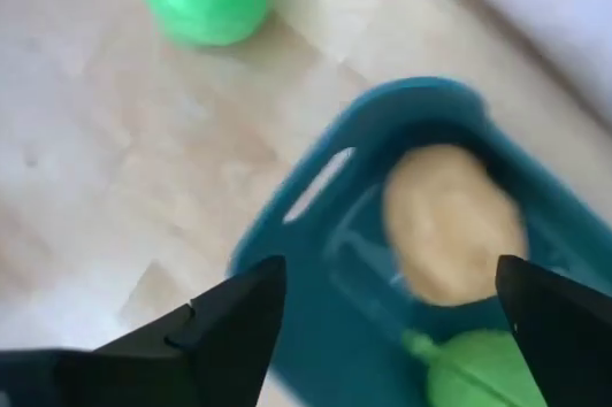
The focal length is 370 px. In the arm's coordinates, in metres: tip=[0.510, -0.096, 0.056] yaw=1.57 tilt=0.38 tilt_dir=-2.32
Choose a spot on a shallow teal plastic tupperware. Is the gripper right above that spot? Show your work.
Shallow teal plastic tupperware: at (343, 366)
Going straight down, the gripper lands at: (406, 261)
Gap right in the picture ≈ -0.024 m
Gap up in the picture ≈ -0.043 m
Picture right, in the arm's axes = (cos(yaw), sin(yaw)) = (cos(1.57), sin(1.57)) = (0.001, 1.000)
Picture up, in the arm's axes = (-sin(yaw), cos(yaw)) = (-1.000, 0.001)
Move = gap right * picture right + gap up * picture up = -0.024 * (0.001, 1.000) + (-0.043) * (-1.000, 0.001) = (0.043, -0.024) m
Target = tip + move = (0.510, -0.096) + (0.043, -0.024) = (0.553, -0.120) m
Distance to move = sqrt(0.043^2 + (-0.024)^2) = 0.049 m
Lined up (within 0.02 m)? 0.049 >= 0.02, so no
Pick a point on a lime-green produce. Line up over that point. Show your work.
Lime-green produce: at (200, 22)
Going straight down, the gripper lands at: (406, 261)
Gap right in the picture ≈ -0.074 m
Gap up in the picture ≈ 0.085 m
Picture right, in the arm's axes = (cos(yaw), sin(yaw)) = (cos(1.57), sin(1.57)) = (0.001, 1.000)
Picture up, in the arm's axes = (-sin(yaw), cos(yaw)) = (-1.000, 0.001)
Move = gap right * picture right + gap up * picture up = -0.074 * (0.001, 1.000) + 0.085 * (-1.000, 0.001) = (-0.085, -0.074) m
Target = tip + move = (0.510, -0.096) + (-0.085, -0.074) = (0.425, -0.170) m
Distance to move = sqrt((-0.085)^2 + (-0.074)^2) = 0.113 m
Lined up before the move (within 0.02 m)? 0.113 >= 0.02, so no
